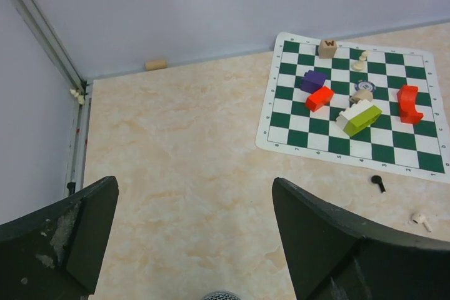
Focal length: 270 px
Input: How far in front of the tool tip does the white earbud seen at x=419, y=219 sit along the gripper's axis, ignoring sideways offset? Answer in a sentence.
Output: Looking down the gripper's axis, the fingertips are behind the white earbud seen at x=419, y=219 by 10.3 cm.
Input: Which direction, left or right, aligns the end effector with the white earbud seen at x=419, y=219? Answer in a sentence.
Output: The side of the gripper that the white earbud seen at x=419, y=219 is on is the right.
